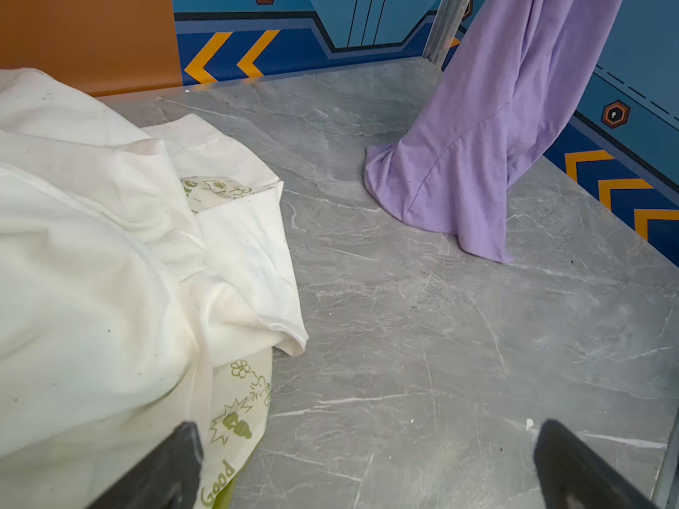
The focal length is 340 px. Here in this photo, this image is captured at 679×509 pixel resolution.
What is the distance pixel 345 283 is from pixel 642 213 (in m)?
0.631

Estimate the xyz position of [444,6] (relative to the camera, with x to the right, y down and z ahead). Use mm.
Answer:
(242, -528, 746)

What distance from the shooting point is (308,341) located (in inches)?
13.29

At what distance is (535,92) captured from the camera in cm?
37.8

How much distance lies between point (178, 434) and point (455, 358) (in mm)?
320

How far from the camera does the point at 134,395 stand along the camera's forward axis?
235 mm

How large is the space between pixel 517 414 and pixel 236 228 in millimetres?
328

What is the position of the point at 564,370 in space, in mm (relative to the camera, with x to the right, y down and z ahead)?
(263, 126, 378)

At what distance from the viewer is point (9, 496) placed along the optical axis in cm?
19.5

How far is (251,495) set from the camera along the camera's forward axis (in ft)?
0.864

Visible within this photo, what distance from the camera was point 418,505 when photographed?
279 millimetres

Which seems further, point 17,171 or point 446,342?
point 446,342

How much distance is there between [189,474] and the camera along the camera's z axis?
9.2cm

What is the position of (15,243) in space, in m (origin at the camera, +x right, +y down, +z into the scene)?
(-0.200, -0.007, 0.235)

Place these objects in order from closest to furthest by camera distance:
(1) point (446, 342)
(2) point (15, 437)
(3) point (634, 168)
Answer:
(2) point (15, 437), (1) point (446, 342), (3) point (634, 168)

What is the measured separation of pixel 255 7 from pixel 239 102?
0.462 ft

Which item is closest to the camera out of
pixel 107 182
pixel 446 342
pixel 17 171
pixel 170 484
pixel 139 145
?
pixel 170 484

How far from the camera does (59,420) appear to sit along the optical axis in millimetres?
200

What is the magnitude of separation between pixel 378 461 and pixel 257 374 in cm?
12.3

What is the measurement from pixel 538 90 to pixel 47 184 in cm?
46.8

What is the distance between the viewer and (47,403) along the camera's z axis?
199mm

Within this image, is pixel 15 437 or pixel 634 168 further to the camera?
pixel 634 168

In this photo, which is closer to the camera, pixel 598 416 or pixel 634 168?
pixel 598 416
